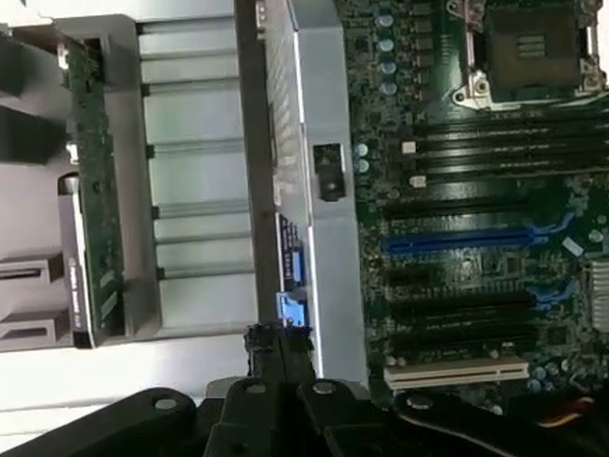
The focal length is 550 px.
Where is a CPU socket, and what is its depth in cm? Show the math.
Pixel: (529, 56)
Endpoints: (465, 51), (595, 43)
Size in the image = sqrt((595 - 465)^2 + (51 - 43)^2) = 130 px
Physical size ≈ 8.1 cm
Distance from the camera = focal length * physical size / size in the image = 550 * 8.1 / 130 = 34.3 cm
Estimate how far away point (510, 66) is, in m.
0.339
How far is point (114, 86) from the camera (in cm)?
34.9
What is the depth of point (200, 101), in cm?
35.5
